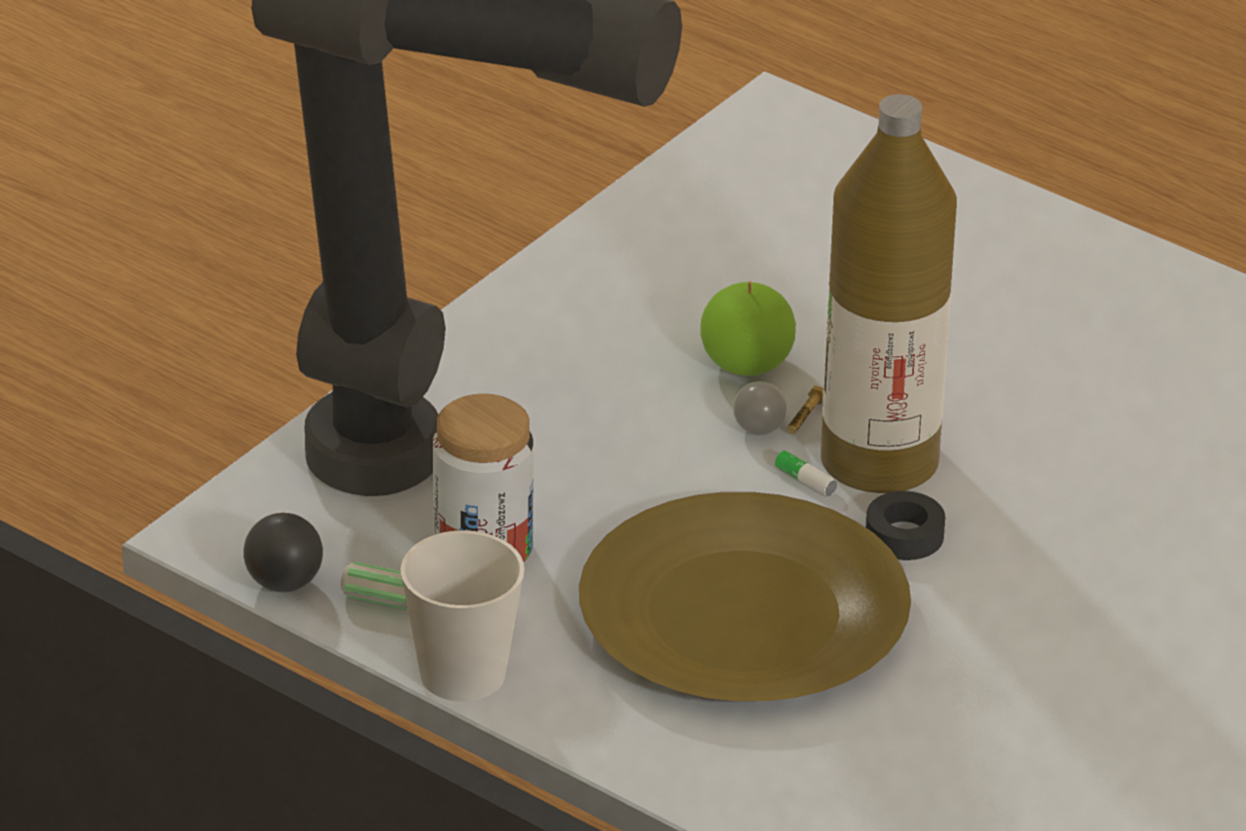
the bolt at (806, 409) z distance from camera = 3.8 metres
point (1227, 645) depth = 3.6 metres
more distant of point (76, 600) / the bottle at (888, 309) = the bottle at (888, 309)
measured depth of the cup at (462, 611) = 3.5 metres
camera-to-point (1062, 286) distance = 3.9 metres
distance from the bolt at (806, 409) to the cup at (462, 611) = 0.4 metres
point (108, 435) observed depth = 4.9 metres
